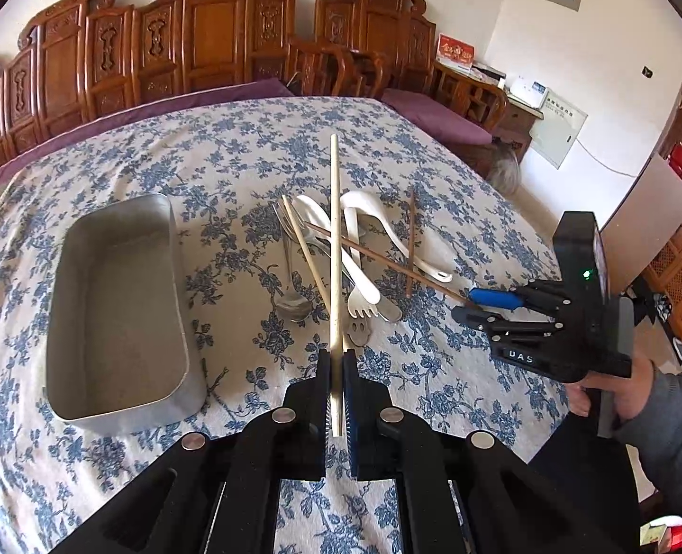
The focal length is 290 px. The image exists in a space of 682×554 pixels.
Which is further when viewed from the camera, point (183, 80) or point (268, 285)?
point (183, 80)

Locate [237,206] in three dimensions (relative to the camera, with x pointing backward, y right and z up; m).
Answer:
(-0.326, -0.123, 0.085)

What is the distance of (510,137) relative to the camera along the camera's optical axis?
1.32 metres

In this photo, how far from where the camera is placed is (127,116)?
738 millimetres

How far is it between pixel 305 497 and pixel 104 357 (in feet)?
0.66

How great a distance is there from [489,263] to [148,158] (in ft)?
1.77

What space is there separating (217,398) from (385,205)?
11.95 inches

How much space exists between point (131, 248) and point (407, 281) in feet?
0.98

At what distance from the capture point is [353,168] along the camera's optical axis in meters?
0.42

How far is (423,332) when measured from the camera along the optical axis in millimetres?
260

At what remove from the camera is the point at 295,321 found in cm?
24.5

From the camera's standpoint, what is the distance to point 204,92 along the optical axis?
89.9cm

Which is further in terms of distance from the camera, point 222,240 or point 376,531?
point 222,240

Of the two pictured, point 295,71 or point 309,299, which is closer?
point 309,299

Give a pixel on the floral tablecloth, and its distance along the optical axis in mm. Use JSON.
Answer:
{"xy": [242, 152], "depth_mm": 408}

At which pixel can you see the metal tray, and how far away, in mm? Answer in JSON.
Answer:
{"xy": [115, 390], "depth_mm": 169}

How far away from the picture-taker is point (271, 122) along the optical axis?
0.50 meters

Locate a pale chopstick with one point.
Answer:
(334, 267)

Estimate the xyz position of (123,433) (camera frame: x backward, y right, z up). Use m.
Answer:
(-0.148, -0.161, -0.115)

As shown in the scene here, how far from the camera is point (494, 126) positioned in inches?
43.61
